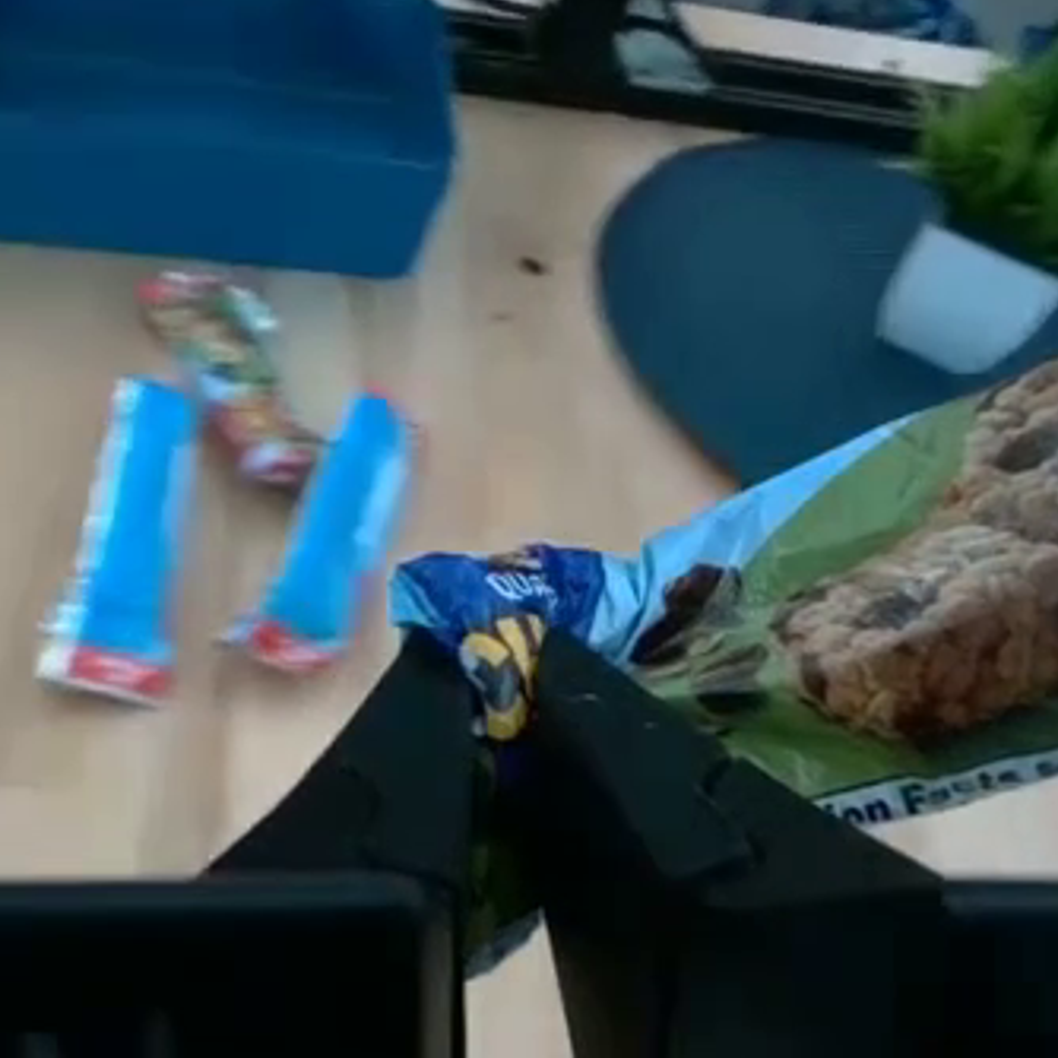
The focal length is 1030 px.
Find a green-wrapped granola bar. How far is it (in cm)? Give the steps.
Pixel: (993, 565)
Edge pixels: (886, 427), (1001, 786)
Span in the image = √((1001 − 886)² + (786 − 427)²) = 377 px
Actual span ≈ 4.1 cm
Distance from the camera = focal length × actual span ÷ span in the image = 1030 × 4.1 ÷ 377 = 11.2 cm
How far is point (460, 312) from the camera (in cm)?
49.1
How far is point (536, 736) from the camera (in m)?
0.09
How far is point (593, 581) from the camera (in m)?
0.12
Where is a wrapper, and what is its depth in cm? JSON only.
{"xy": [486, 631], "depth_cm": 10.0}
